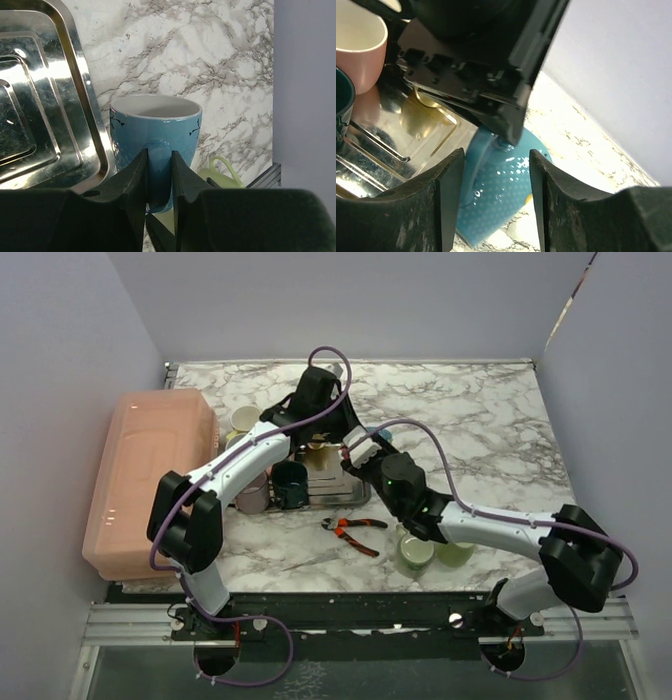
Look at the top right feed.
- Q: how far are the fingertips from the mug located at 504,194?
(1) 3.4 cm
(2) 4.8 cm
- 1
